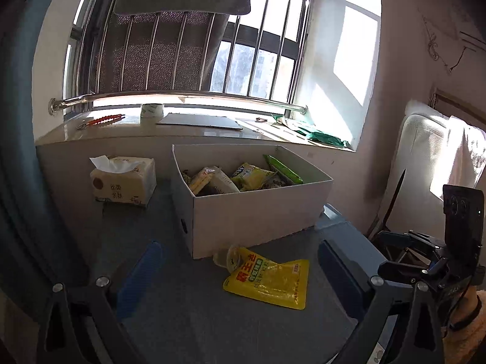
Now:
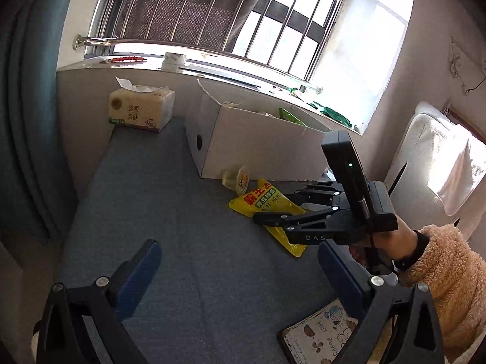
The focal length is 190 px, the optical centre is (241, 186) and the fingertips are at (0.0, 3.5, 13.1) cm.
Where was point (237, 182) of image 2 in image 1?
[227, 262]
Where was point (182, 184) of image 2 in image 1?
[177, 274]
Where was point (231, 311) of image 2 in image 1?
out of view
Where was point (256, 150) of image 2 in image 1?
[243, 225]
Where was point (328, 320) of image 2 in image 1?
out of view
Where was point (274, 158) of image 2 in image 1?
[263, 224]
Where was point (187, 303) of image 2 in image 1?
out of view
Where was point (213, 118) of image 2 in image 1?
[191, 209]
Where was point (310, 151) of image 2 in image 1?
[301, 203]
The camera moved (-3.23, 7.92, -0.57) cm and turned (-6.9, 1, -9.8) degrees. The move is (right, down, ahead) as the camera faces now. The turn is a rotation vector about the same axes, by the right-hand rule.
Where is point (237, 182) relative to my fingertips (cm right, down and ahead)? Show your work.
In image 1: (227, 262)
Lens distortion: too large to triangulate
Depth by eye ≈ 27.1 cm
Right of the camera = (x − centre x) × depth / focal length = (237 − 241) × 27.1 / 190 = -0.6 cm
Down from the camera = (y − centre y) × depth / focal length = (182 − 186) × 27.1 / 190 = -0.6 cm
From the fingertips = (right, down, depth) − fingertips = (-0.6, -0.6, 27.1) − (0.0, 3.5, 13.1) = (-0.6, -4.1, 14.0) cm
If I closed now, would that point be between the fingertips? no
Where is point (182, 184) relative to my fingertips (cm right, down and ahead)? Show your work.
In image 1: (177, 274)
Lens distortion: too large to triangulate
Depth by eye ≈ 26.5 cm
Right of the camera ≈ -8.4 cm
Down from the camera ≈ -0.2 cm
From the fingertips = (right, down, depth) − fingertips = (-8.4, -0.2, 26.5) − (0.0, 3.5, 13.1) = (-8.4, -3.7, 13.4) cm
If I closed now, would that point be between the fingertips? no
